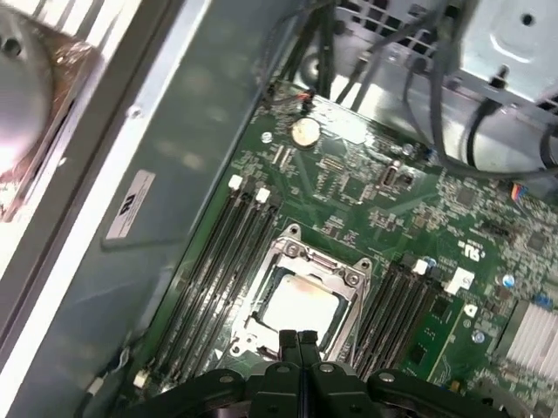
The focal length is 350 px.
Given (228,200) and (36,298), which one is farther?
(228,200)

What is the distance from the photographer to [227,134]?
0.724 feet

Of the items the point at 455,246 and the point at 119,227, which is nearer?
the point at 119,227

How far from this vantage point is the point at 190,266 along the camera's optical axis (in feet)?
0.81

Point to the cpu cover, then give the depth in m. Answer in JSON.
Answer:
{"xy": [317, 266], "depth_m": 0.240}

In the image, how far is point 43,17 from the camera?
0.28 metres

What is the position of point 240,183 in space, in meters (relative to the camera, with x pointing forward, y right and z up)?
(0.233, -0.025, 0.020)

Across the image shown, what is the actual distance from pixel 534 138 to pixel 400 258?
14.5cm

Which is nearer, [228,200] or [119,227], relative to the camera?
[119,227]

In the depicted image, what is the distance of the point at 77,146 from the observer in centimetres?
10.0

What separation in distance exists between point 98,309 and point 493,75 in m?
0.22

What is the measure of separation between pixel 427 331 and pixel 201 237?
0.17 m

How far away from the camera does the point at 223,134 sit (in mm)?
214

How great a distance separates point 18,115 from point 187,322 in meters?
0.20

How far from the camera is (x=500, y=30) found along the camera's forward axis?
0.17 meters

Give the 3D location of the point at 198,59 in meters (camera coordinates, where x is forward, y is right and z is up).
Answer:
(0.136, -0.031, 0.061)

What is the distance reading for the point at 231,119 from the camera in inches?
8.54

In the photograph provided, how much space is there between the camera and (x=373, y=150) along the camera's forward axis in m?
0.25
